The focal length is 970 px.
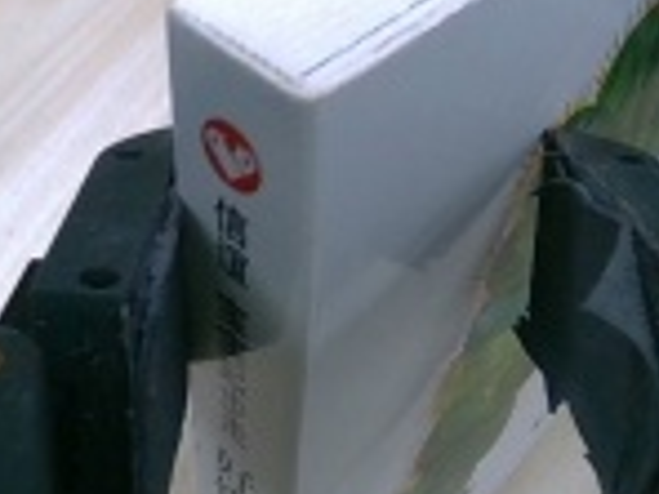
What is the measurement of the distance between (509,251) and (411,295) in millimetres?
25

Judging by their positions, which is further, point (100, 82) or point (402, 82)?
point (100, 82)

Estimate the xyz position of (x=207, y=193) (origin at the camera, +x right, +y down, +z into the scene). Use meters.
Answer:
(-0.011, -0.005, 0.083)

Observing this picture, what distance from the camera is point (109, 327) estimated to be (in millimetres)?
74

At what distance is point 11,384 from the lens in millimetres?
67

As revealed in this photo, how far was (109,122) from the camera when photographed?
0.25 meters

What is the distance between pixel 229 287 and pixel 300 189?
0.02 m

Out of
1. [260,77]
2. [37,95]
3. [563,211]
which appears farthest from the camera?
[37,95]

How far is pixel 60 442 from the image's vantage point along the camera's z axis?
76 mm

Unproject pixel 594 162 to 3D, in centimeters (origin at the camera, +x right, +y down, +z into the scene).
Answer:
(2.6, -0.8, 9.4)

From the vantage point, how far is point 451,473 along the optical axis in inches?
6.69

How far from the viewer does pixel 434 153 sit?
0.277 ft

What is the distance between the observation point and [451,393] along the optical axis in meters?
0.14

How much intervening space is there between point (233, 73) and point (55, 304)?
0.02 metres

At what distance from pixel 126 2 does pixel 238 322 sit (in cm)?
20.4

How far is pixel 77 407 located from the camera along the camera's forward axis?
76 mm

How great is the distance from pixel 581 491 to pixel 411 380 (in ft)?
0.37

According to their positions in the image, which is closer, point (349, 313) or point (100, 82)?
point (349, 313)

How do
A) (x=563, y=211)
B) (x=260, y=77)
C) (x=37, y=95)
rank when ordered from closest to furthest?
(x=260, y=77) → (x=563, y=211) → (x=37, y=95)

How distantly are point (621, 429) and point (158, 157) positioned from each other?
1.93 inches

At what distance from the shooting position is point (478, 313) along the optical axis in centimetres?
12.2

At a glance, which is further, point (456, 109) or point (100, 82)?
point (100, 82)

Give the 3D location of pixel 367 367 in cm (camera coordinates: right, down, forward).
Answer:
(0.4, 1.2, 9.8)
